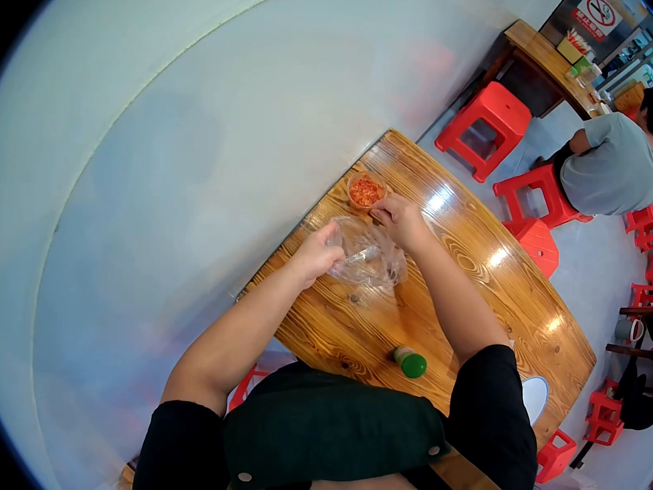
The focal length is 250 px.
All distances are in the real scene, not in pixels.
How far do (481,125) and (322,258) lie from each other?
166.0 cm

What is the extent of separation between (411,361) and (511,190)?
4.314 ft

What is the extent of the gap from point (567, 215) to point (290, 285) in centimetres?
134.7

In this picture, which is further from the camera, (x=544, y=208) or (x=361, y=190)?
(x=544, y=208)

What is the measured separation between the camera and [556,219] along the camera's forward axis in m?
0.88

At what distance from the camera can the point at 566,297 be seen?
4.239 ft

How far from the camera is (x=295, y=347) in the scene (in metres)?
0.51

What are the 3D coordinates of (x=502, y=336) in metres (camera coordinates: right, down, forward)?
(0.250, 0.132, 0.277)

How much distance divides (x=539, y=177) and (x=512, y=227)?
0.34 metres

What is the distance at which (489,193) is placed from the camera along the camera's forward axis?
1319 mm

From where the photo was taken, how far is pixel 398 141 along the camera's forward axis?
575 millimetres

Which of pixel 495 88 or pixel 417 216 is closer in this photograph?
pixel 417 216

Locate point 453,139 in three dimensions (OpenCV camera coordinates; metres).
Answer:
(0.722, -0.623, 1.230)

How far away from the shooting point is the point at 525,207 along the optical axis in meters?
1.29

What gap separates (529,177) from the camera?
1053 mm

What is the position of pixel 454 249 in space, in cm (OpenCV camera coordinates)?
(29.8, 0.9, 53.3)

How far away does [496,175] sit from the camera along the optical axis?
129.6 cm

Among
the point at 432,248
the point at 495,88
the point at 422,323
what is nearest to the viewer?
the point at 432,248

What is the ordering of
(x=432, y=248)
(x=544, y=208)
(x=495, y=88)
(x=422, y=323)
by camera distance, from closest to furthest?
(x=432, y=248)
(x=422, y=323)
(x=495, y=88)
(x=544, y=208)

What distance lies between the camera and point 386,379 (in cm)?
49.9

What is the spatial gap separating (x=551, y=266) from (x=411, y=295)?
37.41 inches

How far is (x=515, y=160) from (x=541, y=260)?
92.7cm

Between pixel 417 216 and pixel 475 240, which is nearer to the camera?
pixel 417 216
